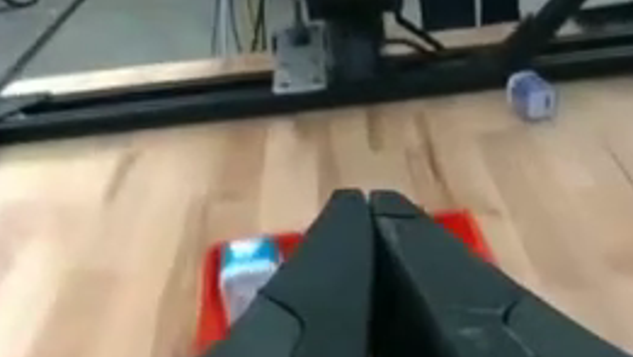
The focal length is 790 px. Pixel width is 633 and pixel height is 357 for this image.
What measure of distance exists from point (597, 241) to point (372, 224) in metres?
0.45

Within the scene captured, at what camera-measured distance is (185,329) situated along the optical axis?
485 mm

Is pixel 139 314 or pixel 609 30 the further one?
pixel 609 30

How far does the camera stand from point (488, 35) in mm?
840

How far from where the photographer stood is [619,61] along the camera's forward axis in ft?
2.38

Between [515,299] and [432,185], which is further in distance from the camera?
[432,185]

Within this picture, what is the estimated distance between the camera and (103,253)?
1.860 ft

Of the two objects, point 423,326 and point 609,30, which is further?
point 609,30

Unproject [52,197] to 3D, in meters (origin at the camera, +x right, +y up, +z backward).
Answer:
(-0.218, -0.015, -0.647)

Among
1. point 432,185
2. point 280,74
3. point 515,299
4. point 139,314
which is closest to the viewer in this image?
point 515,299

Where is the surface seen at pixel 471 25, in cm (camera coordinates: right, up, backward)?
(20.6, 20.5, -103.7)

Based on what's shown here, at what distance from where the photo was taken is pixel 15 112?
0.77 metres

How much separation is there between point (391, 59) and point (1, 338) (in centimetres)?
43.7

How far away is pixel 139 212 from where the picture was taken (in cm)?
60.9

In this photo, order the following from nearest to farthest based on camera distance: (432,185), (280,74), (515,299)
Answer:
(515,299) → (432,185) → (280,74)

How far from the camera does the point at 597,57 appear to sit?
28.52 inches

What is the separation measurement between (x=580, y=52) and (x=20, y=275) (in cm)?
52.3

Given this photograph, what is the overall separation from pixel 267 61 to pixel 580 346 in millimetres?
770

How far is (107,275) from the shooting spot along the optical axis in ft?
1.78

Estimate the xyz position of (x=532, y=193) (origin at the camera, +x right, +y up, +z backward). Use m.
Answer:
(0.153, -0.009, -0.570)

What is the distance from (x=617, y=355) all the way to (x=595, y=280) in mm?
439

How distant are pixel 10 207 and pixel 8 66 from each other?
9.658 ft

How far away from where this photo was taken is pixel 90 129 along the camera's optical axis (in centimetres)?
74.3
